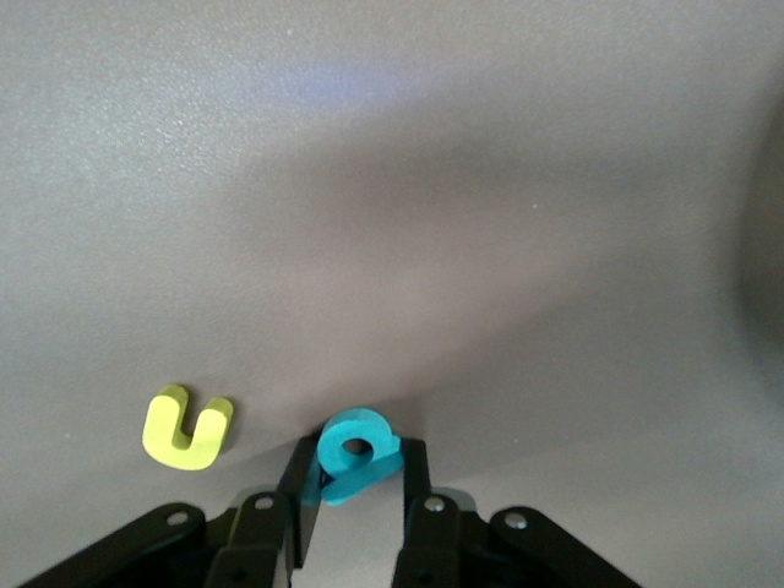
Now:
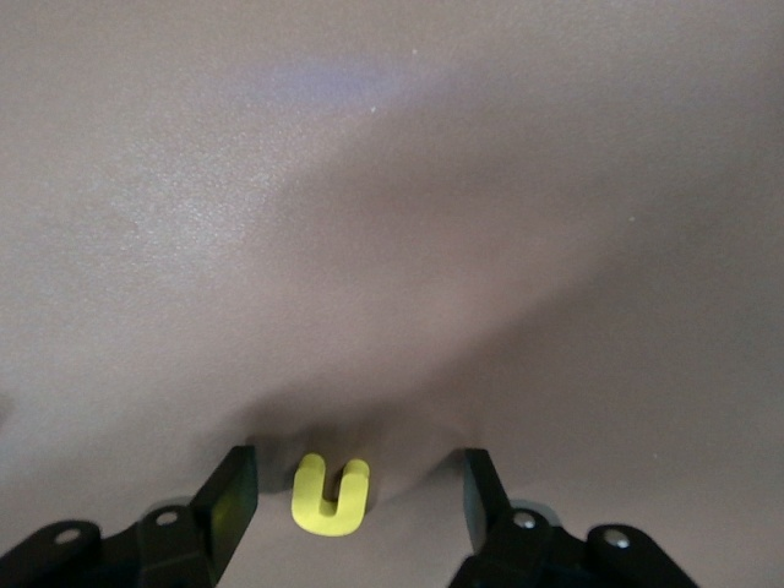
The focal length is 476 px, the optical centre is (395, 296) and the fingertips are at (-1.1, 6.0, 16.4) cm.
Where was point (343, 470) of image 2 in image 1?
[205, 405]
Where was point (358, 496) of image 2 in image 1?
[214, 433]
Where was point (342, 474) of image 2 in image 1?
[202, 409]
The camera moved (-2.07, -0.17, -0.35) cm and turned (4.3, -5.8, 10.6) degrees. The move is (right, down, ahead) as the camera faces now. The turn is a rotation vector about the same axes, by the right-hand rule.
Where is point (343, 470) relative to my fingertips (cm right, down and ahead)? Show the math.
In image 1: (205, 405)
Lens distortion: small
With the camera's turn undone = (205, 405) rotated by (-4.3, 5.8, -10.6) degrees = (281, 468)
Disparity in x = 281 - 343 = -62 px
Pixels from centre = 281 - 395 = -114 px
Depth = (focal length * move right - pixels from centre * move ahead) / disparity = (476 * (-2.07) - (-114) * (-0.35)) / (-62) = (-985.32 - 39.9) / (-62) = -1025.22 / (-62) = 16.5 cm
Right of the camera = (x - centre x) * depth / focal length = (343 - 395) * 16.5 / 476 = -1.8 cm
Down from the camera = (y - centre y) * depth / focal length = (470 - 296) * 16.5 / 476 = 6.0 cm
Offset = (right, down, depth) - fingertips = (-1.8, 6.0, 16.5) - (-1.1, 6.0, 16.4) = (-0.7, 0.0, 0.1) cm
Between the fingers? yes
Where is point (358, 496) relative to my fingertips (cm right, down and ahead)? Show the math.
In image 1: (214, 433)
Lens distortion: small
With the camera's turn undone = (214, 433) rotated by (-4.3, 5.8, -10.6) degrees = (294, 494)
Disparity in x = 294 - 358 = -64 px
Pixels from centre = 294 - 395 = -101 px
Depth = (focal length * move right - pixels from centre * move ahead) / disparity = (476 * (-2.07) - (-101) * (-0.35)) / (-64) = (-985.32 - 35.35) / (-64) = -1020.67 / (-64) = 15.9 cm
Right of the camera = (x - centre x) * depth / focal length = (358 - 395) * 15.9 / 476 = -1.2 cm
Down from the camera = (y - centre y) * depth / focal length = (496 - 296) * 15.9 / 476 = 6.7 cm
Offset = (right, down, depth) - fingertips = (-1.2, 6.7, 15.9) - (-1.1, 6.0, 16.4) = (-0.1, 0.7, -0.5) cm
Between the fingers? yes
